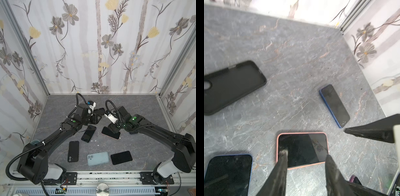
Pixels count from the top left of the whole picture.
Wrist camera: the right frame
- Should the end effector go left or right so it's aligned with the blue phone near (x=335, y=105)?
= right
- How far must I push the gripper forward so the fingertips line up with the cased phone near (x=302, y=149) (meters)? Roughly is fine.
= 0.13
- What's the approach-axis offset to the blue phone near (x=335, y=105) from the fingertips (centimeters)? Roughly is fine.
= 28
